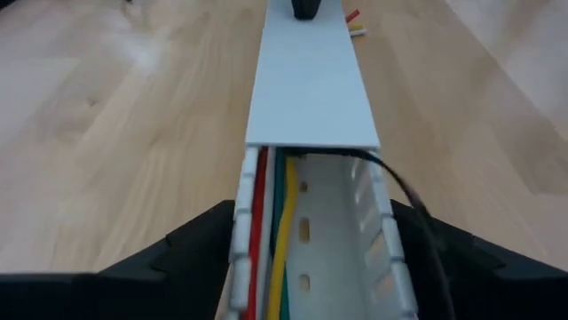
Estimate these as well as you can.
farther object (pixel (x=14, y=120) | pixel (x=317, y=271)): Pixel (x=14, y=120).
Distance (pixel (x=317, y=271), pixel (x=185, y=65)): 18.6 cm.
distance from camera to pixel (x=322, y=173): 15.4 cm.
